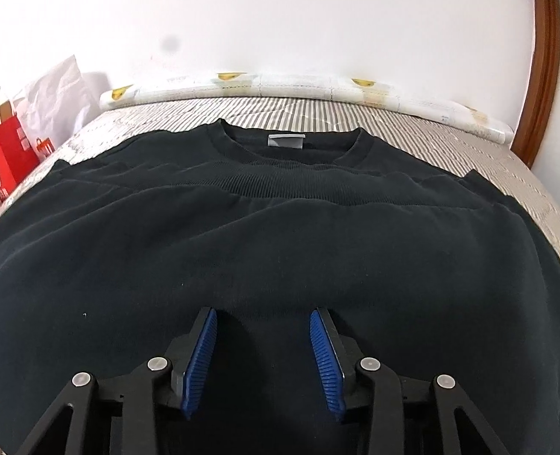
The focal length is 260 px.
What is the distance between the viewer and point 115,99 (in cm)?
42.2

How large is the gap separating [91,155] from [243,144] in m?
0.226

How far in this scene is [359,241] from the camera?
138 mm

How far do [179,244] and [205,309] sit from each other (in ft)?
0.150

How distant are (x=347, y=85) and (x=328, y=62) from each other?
0.073 metres

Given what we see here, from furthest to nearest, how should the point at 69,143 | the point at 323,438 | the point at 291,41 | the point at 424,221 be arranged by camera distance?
1. the point at 291,41
2. the point at 69,143
3. the point at 424,221
4. the point at 323,438

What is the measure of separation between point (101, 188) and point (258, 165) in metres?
0.132

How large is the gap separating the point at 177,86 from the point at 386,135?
0.374 metres

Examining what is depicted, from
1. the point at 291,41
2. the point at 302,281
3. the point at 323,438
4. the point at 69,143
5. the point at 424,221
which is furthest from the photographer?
the point at 291,41

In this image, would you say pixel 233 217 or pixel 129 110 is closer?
pixel 233 217

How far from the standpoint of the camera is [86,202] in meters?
0.164

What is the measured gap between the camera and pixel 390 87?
0.405 meters

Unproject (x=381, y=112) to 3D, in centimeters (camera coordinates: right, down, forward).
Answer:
(17.2, -19.7, 39.4)

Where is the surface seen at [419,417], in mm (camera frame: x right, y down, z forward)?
(46, 59, 59)

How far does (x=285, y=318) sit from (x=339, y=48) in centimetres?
48.2

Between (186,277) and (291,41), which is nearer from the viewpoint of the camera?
(186,277)

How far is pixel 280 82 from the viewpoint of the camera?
0.410 metres

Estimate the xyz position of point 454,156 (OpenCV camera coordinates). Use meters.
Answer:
(0.242, -0.103, 0.299)

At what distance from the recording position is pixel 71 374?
0.265 feet

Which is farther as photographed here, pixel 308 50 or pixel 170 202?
pixel 308 50

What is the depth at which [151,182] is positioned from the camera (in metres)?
0.184

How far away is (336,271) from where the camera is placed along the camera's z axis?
0.410 feet

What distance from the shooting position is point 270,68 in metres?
0.437
